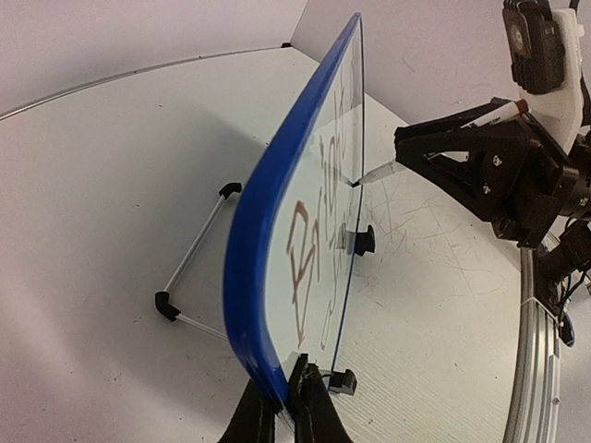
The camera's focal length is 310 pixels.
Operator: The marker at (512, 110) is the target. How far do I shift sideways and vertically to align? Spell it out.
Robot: right: fourteen centimetres, up: eight centimetres
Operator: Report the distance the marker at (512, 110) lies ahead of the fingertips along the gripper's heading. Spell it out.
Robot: ten centimetres
